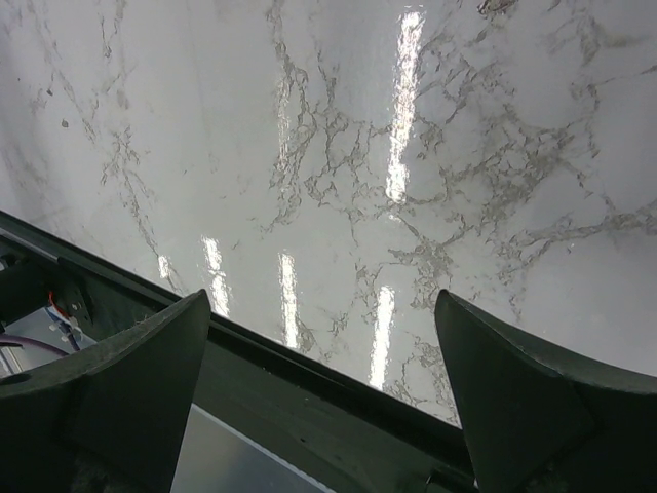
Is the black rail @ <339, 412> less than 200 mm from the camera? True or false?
false
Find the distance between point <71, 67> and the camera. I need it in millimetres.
Roughly 291 mm.
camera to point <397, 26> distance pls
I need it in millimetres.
164 mm, roughly.
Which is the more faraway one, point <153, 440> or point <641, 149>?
That would be point <641, 149>.
